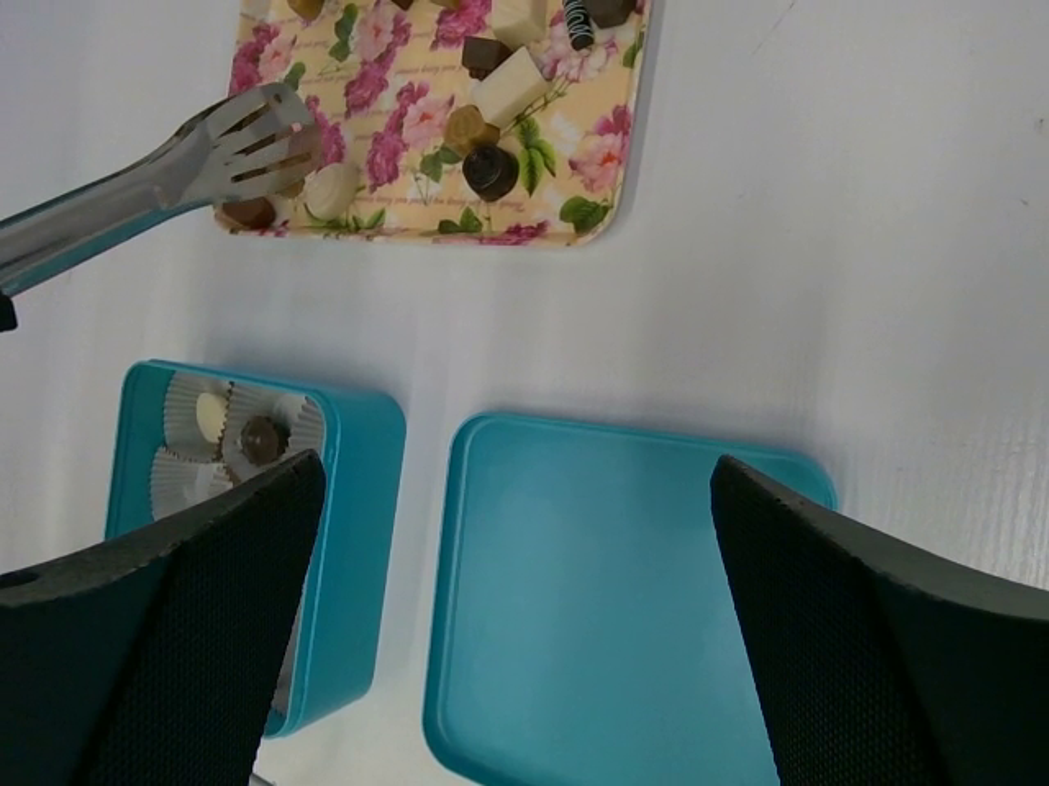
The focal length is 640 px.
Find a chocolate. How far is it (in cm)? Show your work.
Pixel: (489, 167)
Edges: (472, 151), (510, 190)
Size in the image = √((510 - 472)² + (190 - 151)²) = 54 px
True size ≈ 2.8 cm
Distance = focal length · true size / size in the image = 640 · 2.8 / 54 = 33.2 cm
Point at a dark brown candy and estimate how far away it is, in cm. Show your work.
Pixel: (264, 438)
Edges: (251, 463), (274, 421)
Size in the image = √((274 - 251)² + (463 - 421)²) = 48 px
True size ≈ 3.0 cm
Distance = focal length · true size / size in the image = 640 · 3.0 / 48 = 40.0 cm
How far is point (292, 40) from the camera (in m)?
0.421
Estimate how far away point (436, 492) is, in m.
0.353
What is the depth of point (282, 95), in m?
0.317
